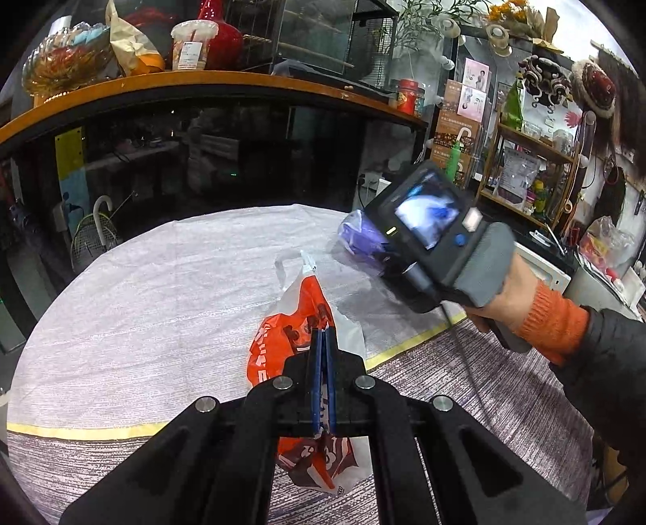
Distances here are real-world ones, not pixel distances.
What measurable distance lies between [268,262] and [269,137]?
1.525m

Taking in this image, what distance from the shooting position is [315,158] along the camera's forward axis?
1466 millimetres

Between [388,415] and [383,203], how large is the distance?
15.5cm

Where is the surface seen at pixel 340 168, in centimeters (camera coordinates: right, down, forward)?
(10.3, -61.9, 139.8)

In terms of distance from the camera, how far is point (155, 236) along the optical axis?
0.351 m

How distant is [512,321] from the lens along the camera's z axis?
0.584ft

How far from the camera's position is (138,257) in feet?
0.987

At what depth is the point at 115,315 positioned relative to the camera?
8.33 inches

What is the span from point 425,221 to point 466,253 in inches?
1.61

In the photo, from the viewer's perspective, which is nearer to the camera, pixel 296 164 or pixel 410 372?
pixel 410 372

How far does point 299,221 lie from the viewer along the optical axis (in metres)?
0.455

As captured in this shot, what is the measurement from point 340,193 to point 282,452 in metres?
1.480

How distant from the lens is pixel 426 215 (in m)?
0.179

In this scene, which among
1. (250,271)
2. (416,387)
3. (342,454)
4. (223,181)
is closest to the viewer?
(342,454)

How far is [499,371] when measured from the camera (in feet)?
0.733

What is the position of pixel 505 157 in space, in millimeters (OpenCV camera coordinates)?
(717, -449, 707)

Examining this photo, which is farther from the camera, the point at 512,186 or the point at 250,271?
the point at 512,186

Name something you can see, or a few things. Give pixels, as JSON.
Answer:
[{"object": "limp orange-and-white plastic bag", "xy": [298, 323]}]
